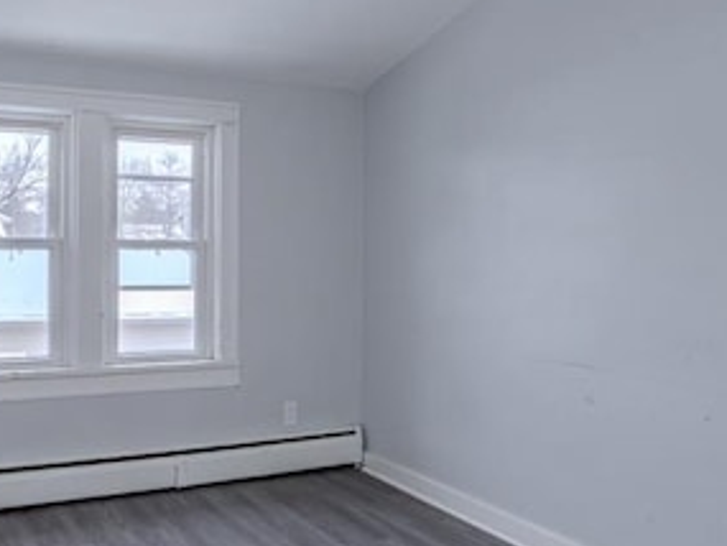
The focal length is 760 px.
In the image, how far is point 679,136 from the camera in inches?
118

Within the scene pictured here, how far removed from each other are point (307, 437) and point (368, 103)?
200cm

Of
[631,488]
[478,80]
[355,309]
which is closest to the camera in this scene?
[631,488]

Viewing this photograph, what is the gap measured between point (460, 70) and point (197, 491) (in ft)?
8.33

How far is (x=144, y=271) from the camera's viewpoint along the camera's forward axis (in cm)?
405

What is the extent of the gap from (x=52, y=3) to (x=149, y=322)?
1.76m

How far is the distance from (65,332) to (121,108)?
1.22 metres

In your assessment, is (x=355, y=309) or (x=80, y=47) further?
(x=355, y=309)

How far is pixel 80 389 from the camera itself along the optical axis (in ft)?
12.3

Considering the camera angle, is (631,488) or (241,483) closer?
(631,488)

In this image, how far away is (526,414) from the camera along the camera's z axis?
360cm

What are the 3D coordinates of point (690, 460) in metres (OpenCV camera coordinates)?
(1.11, 0.65, 3.00)

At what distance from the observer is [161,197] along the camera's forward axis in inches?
162

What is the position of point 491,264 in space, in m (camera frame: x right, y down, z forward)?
(0.56, -0.05, 3.79)

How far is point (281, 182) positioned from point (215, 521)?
6.21 ft

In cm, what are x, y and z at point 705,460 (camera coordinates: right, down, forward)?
(114, 64, 296)

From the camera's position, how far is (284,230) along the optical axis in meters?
4.40

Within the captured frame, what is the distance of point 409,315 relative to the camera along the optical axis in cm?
429

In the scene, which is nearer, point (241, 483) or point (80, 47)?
point (80, 47)

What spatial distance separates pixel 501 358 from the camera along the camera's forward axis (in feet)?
12.2

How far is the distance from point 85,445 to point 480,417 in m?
1.97

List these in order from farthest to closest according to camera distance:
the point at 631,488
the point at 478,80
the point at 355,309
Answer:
the point at 355,309 → the point at 478,80 → the point at 631,488

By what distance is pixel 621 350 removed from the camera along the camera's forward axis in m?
3.23
